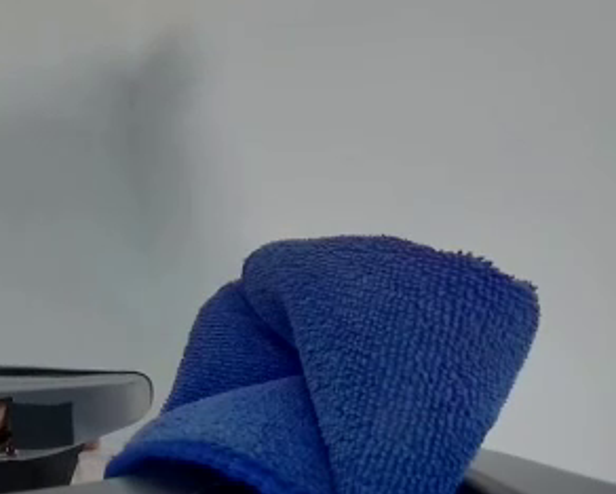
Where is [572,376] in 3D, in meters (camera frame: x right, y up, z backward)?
(0.366, -0.177, -0.327)

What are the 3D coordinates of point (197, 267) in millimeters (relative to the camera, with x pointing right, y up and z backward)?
(-226, -38, -647)

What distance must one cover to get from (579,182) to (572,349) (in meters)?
0.228

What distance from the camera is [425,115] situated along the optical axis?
0.413 metres

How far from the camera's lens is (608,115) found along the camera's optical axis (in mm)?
288

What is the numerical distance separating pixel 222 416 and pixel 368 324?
0.148 feet

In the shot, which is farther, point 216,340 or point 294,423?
point 216,340

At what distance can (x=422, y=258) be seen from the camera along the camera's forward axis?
72 millimetres

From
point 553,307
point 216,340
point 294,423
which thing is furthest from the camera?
point 553,307

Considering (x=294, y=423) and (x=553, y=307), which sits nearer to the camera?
(x=294, y=423)

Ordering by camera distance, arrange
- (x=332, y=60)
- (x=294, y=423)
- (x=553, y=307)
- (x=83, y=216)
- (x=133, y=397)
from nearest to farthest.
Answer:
(x=294, y=423)
(x=133, y=397)
(x=553, y=307)
(x=332, y=60)
(x=83, y=216)

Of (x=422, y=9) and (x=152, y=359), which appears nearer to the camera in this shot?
(x=422, y=9)

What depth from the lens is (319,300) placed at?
86 millimetres

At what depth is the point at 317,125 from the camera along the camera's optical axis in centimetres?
49.7

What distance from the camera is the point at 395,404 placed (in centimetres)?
6.3

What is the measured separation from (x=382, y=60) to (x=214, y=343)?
18.55 inches

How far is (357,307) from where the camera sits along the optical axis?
77 millimetres

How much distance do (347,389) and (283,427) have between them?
1.9 centimetres

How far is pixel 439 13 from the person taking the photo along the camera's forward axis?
0.386m

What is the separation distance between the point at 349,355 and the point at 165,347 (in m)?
0.756

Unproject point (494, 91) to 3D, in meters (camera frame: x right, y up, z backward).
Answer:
(0.239, 0.214, -0.362)

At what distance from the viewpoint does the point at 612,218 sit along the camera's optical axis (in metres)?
0.296
